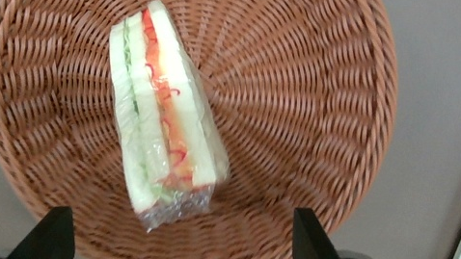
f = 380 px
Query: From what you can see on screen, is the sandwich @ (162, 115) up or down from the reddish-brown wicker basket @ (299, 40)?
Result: Down
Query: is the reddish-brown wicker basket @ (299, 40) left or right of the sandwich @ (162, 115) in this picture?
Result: Right
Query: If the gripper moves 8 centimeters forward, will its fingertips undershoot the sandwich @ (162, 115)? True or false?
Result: False
